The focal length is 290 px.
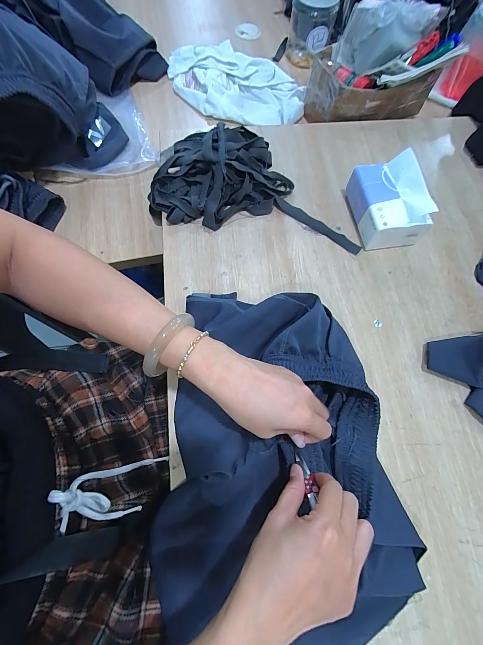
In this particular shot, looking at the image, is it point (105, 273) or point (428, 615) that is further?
point (428, 615)

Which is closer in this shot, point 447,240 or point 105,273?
point 105,273

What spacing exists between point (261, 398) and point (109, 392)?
0.658 ft

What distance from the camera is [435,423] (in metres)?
0.371

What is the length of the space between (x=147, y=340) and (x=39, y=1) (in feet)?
2.616

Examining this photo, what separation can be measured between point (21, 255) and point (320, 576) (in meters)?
0.342

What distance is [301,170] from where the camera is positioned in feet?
1.618

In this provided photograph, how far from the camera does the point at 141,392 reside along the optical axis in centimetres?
37.0

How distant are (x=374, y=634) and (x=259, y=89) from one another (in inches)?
34.34

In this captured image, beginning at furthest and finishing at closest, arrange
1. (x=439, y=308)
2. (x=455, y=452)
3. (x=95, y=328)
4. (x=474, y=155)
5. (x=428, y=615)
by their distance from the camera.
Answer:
(x=474, y=155)
(x=439, y=308)
(x=455, y=452)
(x=428, y=615)
(x=95, y=328)

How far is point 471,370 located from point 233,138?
0.474 m

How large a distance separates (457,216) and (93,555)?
67.0 centimetres

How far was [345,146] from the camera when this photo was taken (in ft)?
1.728

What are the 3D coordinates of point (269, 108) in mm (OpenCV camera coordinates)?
(60, -451, 607)

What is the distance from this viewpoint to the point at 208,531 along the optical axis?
1.004ft

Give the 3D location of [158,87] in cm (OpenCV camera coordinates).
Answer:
(-18.3, -51.6, 63.3)

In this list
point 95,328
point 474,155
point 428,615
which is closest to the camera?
point 95,328

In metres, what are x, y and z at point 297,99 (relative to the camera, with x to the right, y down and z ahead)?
(0.113, -0.451, 0.583)

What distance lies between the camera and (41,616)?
257mm

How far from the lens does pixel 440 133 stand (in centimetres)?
55.9

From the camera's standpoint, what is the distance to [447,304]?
0.428 m

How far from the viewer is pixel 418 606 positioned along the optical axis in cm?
30.4
